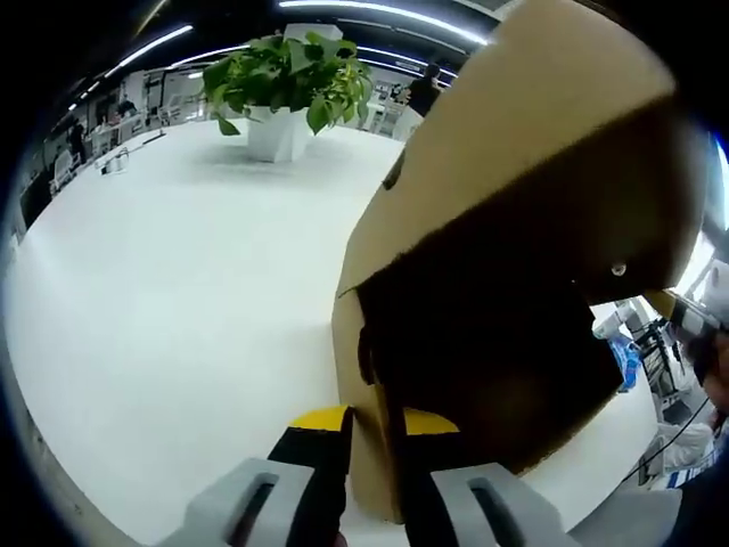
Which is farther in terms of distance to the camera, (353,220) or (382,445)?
(353,220)

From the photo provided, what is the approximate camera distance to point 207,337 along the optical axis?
0.167m

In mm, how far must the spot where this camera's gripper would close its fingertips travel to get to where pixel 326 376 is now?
68

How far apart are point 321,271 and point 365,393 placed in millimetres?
176

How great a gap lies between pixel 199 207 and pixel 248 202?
0.080 m

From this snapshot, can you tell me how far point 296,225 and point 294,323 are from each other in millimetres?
152

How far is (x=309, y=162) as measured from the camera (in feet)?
1.482

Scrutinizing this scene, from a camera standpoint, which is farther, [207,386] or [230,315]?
[230,315]

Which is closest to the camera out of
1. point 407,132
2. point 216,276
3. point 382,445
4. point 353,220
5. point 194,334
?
point 382,445

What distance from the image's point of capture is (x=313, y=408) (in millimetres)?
161

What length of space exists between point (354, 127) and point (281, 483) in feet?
10.493

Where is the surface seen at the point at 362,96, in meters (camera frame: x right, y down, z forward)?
(-0.026, -0.406, 0.360)

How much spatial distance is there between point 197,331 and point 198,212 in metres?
0.205

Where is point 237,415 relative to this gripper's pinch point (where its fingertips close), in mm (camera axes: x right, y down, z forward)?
(-98, 36, 14)

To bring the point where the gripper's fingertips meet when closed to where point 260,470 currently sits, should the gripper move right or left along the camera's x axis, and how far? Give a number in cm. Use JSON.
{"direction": "left", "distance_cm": 3.1}

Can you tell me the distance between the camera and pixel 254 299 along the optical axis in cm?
20.7

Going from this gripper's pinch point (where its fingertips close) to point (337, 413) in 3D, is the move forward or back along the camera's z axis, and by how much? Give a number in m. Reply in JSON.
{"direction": "back", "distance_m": 0.030}

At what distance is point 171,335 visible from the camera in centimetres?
15.4

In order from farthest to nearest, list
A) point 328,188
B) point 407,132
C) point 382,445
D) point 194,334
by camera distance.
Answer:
point 407,132 > point 328,188 > point 194,334 > point 382,445

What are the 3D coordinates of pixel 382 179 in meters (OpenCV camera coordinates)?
(0.015, -0.253, 0.474)

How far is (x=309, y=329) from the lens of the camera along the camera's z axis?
204mm

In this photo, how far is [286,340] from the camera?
191 mm

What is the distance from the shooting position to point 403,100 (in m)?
1.958

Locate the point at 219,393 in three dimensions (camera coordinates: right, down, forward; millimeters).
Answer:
(-118, 73, 143)

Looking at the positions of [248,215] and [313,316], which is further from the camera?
[248,215]

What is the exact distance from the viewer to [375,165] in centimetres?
52.8

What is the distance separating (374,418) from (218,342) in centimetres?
15.4
